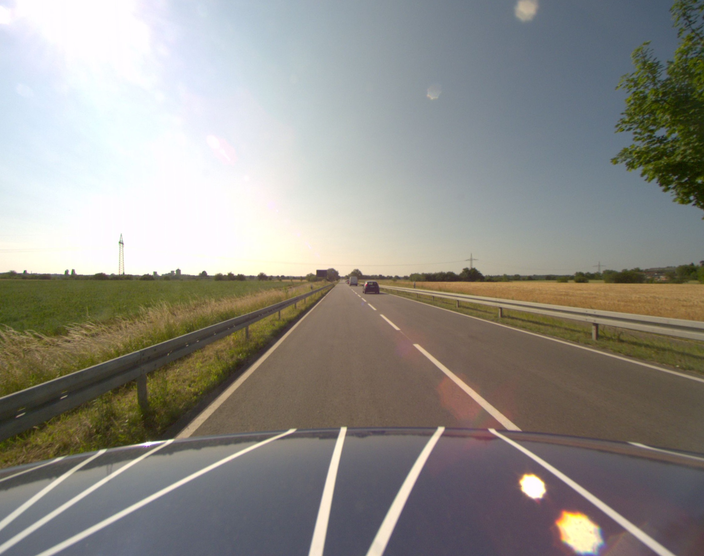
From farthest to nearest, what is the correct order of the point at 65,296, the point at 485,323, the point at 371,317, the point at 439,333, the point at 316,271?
the point at 316,271 > the point at 65,296 > the point at 371,317 > the point at 485,323 > the point at 439,333

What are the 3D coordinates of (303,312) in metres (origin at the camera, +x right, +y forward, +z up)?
(-2.54, 14.92, -1.77)

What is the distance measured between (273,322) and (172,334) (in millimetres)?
4133

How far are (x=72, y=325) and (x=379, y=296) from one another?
67.9ft

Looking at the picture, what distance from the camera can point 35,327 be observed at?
39.5 feet

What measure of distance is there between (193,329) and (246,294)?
2347cm

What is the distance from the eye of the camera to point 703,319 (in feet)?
42.8

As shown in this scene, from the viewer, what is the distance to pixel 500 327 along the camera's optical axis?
31.1 feet

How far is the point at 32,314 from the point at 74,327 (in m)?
6.73

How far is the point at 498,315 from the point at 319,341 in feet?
29.3

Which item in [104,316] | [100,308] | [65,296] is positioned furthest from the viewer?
[65,296]

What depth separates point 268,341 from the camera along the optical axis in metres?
7.96

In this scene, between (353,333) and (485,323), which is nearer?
(353,333)

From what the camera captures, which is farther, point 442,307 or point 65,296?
point 65,296

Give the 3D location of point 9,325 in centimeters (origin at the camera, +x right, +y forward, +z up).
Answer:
(-1534, 1249, -210)

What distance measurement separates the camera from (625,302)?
19884mm

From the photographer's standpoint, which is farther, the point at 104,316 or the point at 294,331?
the point at 104,316

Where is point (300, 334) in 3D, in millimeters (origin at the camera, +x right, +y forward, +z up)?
(-1654, 9172, -1800)

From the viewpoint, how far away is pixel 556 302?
21.1 meters

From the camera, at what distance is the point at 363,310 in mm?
15444

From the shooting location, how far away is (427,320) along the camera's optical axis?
37.7 feet

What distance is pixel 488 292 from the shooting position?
31735 mm

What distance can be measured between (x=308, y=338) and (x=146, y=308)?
16778 mm
